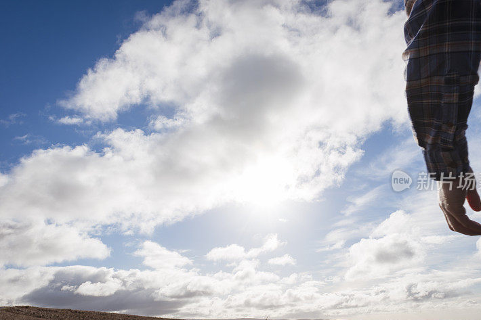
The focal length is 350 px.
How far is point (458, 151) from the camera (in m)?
0.728
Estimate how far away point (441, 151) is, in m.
0.734
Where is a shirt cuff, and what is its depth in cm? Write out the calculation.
Location: (448, 161)
Endpoints: (427, 168), (468, 154)
Size in pixels = √((468 - 427)² + (168 - 154)²) = 43 px
Physical size ≈ 9.0 cm
Depth = focal length · physical size / size in pixels = 350 · 9.0 / 43 = 73.3 cm
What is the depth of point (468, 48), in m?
0.680
